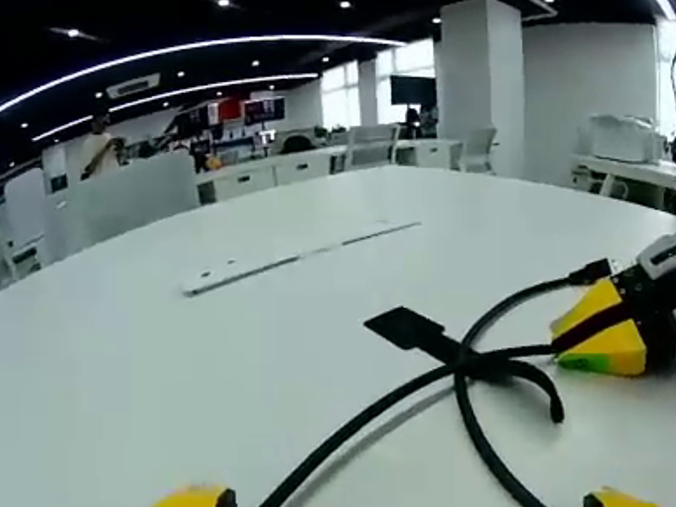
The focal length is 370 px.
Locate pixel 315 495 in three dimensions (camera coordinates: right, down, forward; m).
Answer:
(-0.012, 0.093, 0.122)

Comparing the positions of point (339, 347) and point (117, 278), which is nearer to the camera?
point (339, 347)

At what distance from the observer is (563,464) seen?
11.0cm

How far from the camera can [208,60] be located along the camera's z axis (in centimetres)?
539.7

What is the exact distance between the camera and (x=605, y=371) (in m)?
0.150

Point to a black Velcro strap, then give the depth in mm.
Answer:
[413,331], 225 mm

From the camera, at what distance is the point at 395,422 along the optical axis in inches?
6.10

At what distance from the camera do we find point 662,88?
2.725 metres

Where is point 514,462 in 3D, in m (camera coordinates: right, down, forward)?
(0.070, 0.083, 0.118)

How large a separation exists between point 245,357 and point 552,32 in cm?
559.2

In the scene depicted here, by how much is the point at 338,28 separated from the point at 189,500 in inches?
239.72

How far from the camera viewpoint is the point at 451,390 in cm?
16.9

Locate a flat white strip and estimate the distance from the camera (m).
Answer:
(297, 254), 0.399 m

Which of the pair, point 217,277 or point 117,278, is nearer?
point 217,277

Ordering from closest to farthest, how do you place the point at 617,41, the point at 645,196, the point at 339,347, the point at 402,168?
the point at 339,347 < the point at 402,168 < the point at 645,196 < the point at 617,41

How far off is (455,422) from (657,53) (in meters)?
5.057

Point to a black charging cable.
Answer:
(496, 474)

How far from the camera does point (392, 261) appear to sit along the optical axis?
0.348m

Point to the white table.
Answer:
(81, 378)

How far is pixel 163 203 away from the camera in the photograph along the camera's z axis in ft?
3.016

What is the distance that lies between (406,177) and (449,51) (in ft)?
13.135
